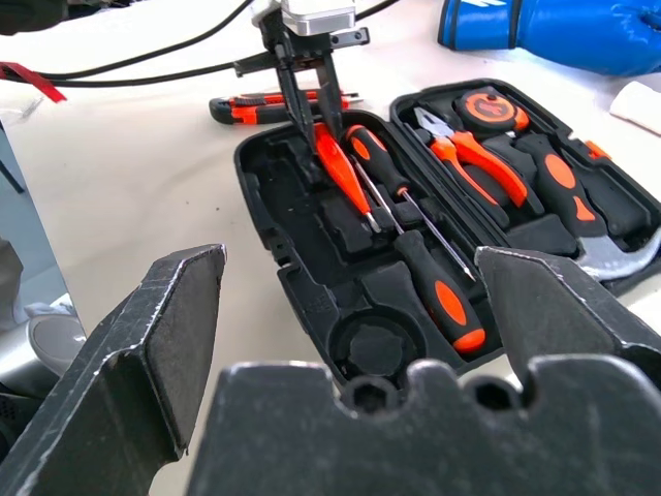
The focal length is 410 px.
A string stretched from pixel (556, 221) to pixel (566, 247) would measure 0.9 in.
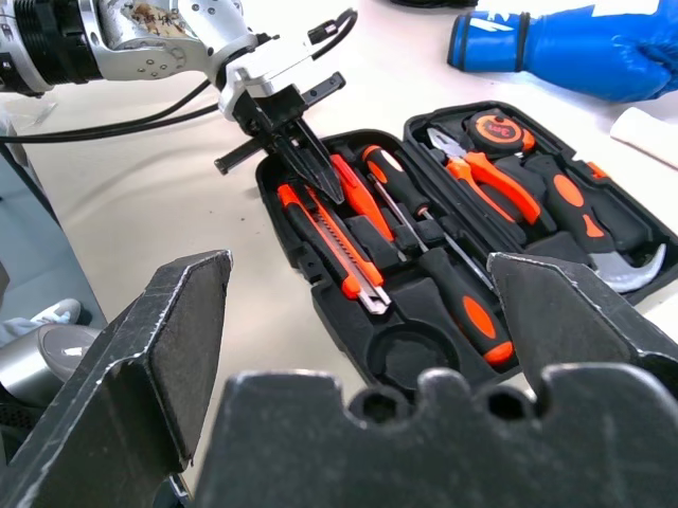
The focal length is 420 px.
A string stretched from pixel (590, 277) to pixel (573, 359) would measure 0.6 in.
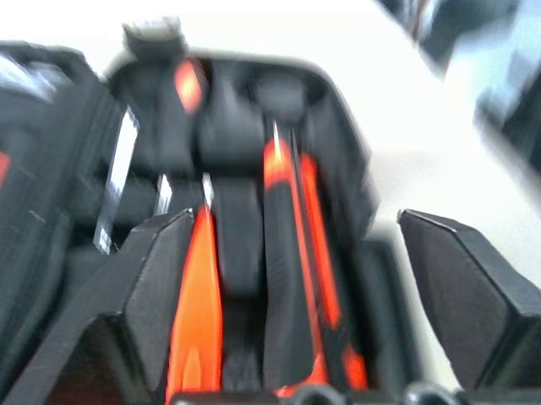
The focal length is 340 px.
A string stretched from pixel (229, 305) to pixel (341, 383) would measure 1.9 in.
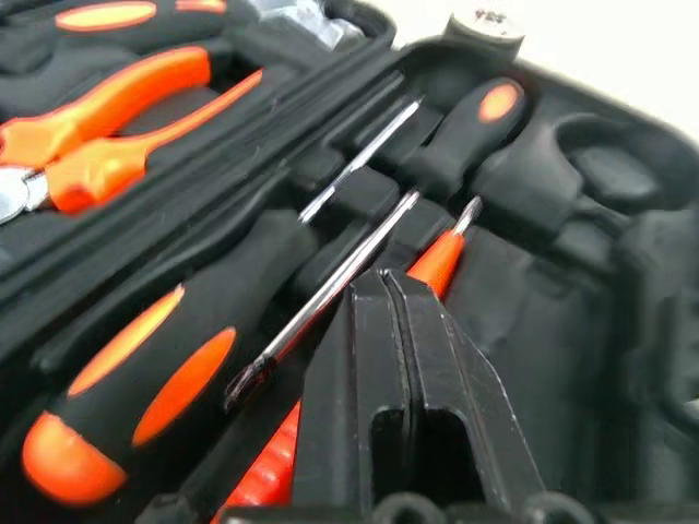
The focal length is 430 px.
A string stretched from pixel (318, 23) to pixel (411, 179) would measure 4.0 in.
